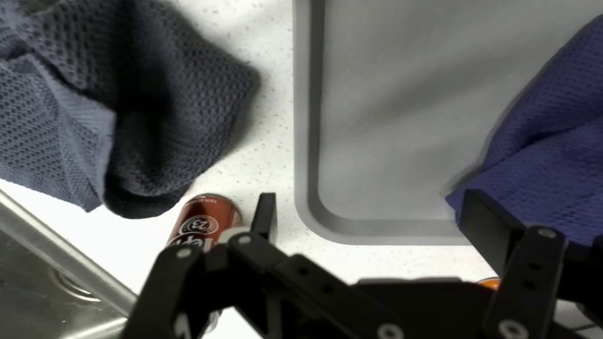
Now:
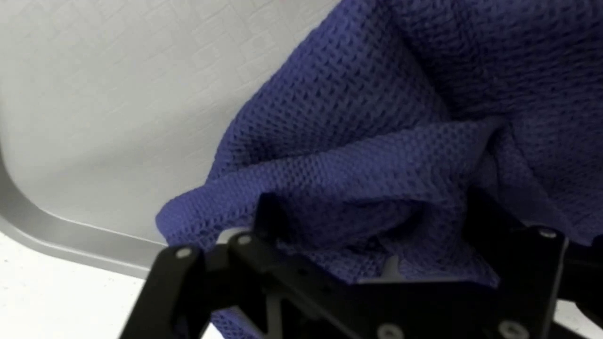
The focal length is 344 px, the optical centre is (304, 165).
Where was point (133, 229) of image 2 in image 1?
[403, 212]
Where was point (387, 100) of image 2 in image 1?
out of view
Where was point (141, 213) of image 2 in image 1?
[411, 200]
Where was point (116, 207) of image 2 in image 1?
[393, 200]
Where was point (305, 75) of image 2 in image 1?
[585, 84]
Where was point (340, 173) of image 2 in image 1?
out of view
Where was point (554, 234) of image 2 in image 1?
on the gripper
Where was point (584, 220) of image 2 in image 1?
out of view
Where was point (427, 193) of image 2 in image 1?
out of view
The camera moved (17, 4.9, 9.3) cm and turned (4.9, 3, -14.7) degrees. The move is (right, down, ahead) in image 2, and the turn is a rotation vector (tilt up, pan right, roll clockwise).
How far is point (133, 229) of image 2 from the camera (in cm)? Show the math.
Same point in image 1: (403, 212)
Lens distortion: small
Without the rotation = (403, 212) rotated by (-4.9, -3, 14.7) degrees = (367, 263)
Disparity in x = 367 - 133 = 234 px
Pixels from centre = 367 - 304 = 63 px
Depth = (focal length * move right - pixels from centre * move ahead) / disparity = (344 * 17 - 63 * 9.3) / 234 = (5848 - 585.9) / 234 = 5262.1 / 234 = 22.5 cm
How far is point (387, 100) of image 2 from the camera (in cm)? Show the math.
Same point in image 1: out of view, so can't triangulate
Depth by eye: about 13.4 cm
